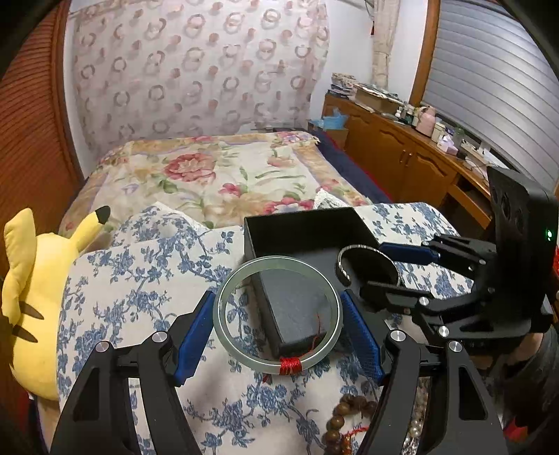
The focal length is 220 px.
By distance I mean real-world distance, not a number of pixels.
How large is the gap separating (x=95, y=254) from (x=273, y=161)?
92.6 cm

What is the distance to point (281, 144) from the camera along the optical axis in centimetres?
116.1

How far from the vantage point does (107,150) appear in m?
1.39

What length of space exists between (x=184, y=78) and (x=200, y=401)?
2.00m

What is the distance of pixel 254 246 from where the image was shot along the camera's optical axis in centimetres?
22.8

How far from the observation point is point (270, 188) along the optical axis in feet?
2.75

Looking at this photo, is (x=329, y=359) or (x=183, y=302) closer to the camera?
(x=329, y=359)

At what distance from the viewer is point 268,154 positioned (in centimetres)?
106.8

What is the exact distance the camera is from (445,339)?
0.08 m

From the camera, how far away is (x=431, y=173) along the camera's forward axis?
107.7 cm

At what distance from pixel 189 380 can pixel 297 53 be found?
2191mm

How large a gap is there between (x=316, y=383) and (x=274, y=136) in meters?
1.31

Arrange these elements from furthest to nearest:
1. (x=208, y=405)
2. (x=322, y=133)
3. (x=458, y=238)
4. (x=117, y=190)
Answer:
1. (x=322, y=133)
2. (x=117, y=190)
3. (x=458, y=238)
4. (x=208, y=405)

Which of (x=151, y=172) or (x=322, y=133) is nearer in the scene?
(x=151, y=172)

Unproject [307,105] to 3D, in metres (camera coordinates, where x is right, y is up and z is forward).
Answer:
(0.276, 1.309, 1.834)

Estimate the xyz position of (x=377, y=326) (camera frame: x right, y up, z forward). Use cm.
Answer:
(4.3, -3.9, 8.2)

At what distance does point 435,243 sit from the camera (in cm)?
16.6
